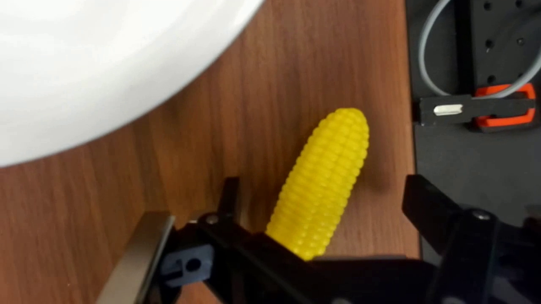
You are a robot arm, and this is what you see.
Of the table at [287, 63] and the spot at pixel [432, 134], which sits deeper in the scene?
The spot at pixel [432, 134]
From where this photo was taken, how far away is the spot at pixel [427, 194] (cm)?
13.4 cm
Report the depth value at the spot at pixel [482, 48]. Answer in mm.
217 mm
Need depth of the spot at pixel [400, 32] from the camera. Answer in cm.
17.0 cm
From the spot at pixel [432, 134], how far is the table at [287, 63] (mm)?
134 mm
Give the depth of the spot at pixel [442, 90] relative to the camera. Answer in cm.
22.4 cm
